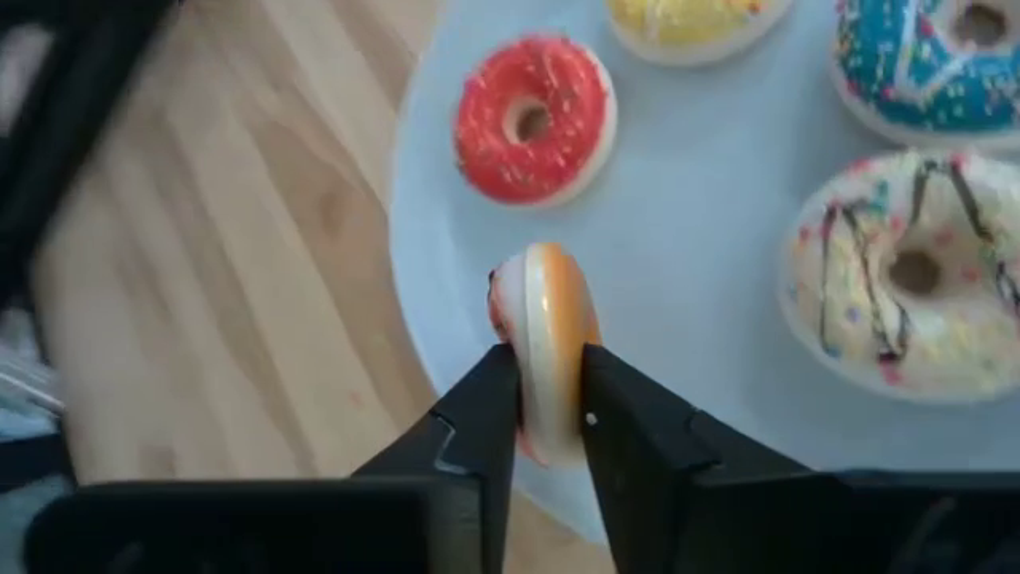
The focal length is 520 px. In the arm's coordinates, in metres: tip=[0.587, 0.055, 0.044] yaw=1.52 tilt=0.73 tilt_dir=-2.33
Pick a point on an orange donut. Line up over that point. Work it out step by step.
Orange donut: pixel (545, 338)
Where the gripper would land: (557, 373)
Gap right in the picture ≈ 0.003 m
Gap up in the picture ≈ 0.008 m
Picture right, in the arm's axes = (cos(yaw), sin(yaw)) = (cos(1.52), sin(1.52)) = (0.051, 0.999)
Picture up, in the arm's axes = (-sin(yaw), cos(yaw)) = (-0.999, 0.051)
Move = gap right × picture right + gap up × picture up = 0.003 × (0.051, 0.999) + 0.008 × (-0.999, 0.051) = (-0.008, 0.003) m
New position = tip + move = (0.587, 0.055) + (-0.008, 0.003) = (0.579, 0.058) m
Length of the move = √((-0.008)² + 0.003²) = 0.009 m
Lined up before moving (within 0.02 m)? 0.009 < 0.02, so yes
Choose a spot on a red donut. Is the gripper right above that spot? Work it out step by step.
Red donut: pixel (534, 118)
Where the gripper would land: (557, 373)
Gap right in the picture ≈ -0.020 m
Gap up in the picture ≈ 0.068 m
Picture right, in the arm's axes = (cos(yaw), sin(yaw)) = (cos(1.52), sin(1.52)) = (0.051, 0.999)
Picture up, in the arm's axes = (-sin(yaw), cos(yaw)) = (-0.999, 0.051)
Move = gap right × picture right + gap up × picture up = -0.020 × (0.051, 0.999) + 0.068 × (-0.999, 0.051) = (-0.069, -0.017) m
New position = tip + move = (0.587, 0.055) + (-0.069, -0.017) = (0.518, 0.038) m
Length of the move = √((-0.069)² + (-0.017)²) = 0.071 m
Lined up (within 0.02 m)? 0.071 ≥ 0.02, so no
